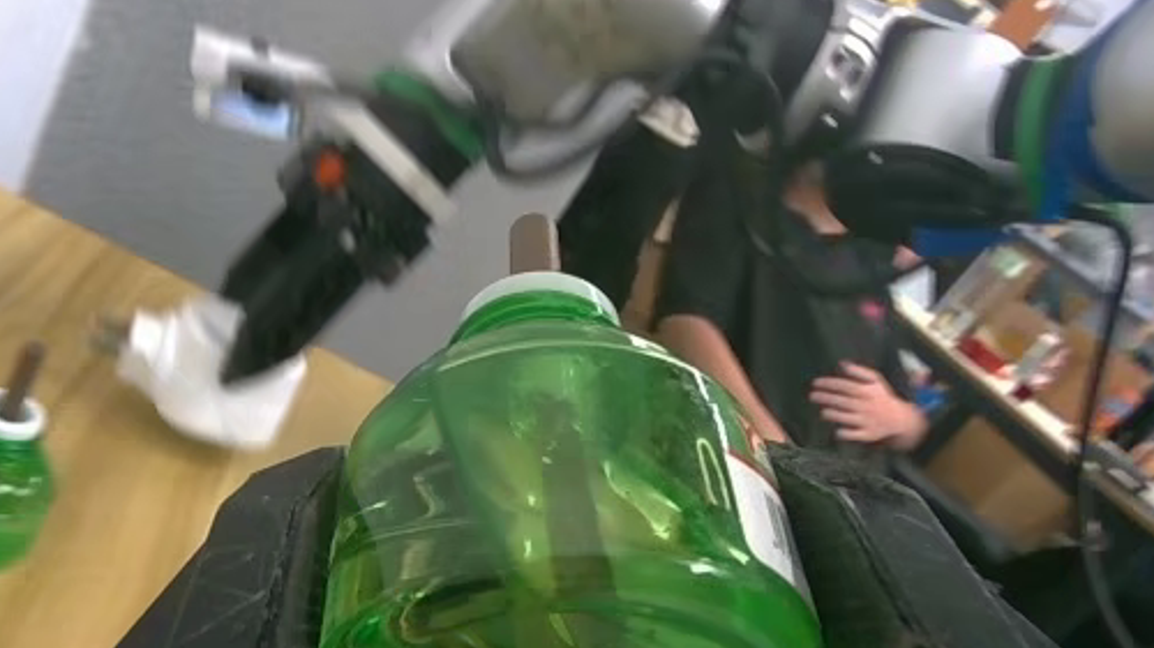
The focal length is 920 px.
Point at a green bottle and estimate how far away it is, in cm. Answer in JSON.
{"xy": [573, 623], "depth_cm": 6.8}
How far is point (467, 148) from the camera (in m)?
0.340
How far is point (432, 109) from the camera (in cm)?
33.0
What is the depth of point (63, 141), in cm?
69.7
